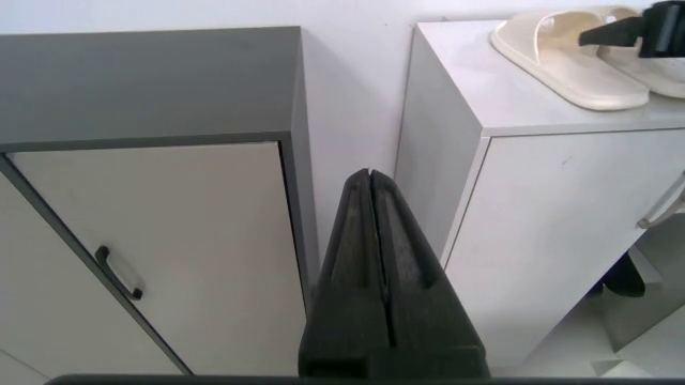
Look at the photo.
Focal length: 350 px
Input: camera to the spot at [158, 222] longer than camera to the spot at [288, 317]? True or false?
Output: False
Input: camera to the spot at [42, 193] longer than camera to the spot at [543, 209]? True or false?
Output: False
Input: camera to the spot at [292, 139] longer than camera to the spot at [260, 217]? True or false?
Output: False
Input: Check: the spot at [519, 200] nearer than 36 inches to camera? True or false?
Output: True
